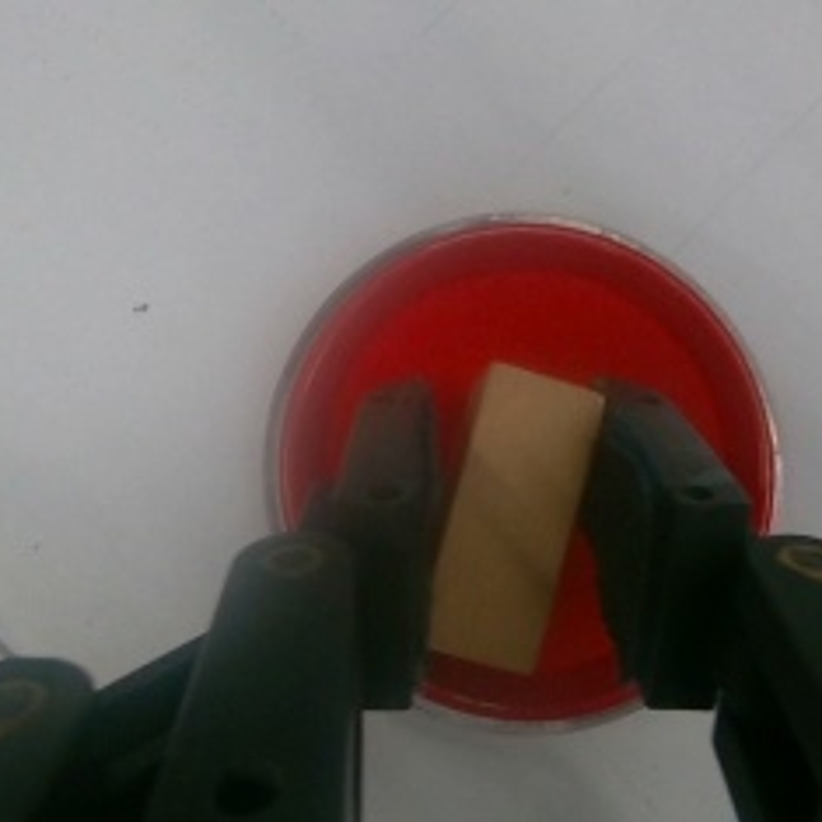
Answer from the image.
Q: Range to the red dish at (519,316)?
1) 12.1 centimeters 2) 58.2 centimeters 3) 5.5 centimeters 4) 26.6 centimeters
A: 1
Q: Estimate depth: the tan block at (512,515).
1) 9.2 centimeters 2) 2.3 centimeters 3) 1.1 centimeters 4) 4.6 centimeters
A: 1
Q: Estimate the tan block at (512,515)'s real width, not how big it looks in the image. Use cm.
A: 1.5 centimeters
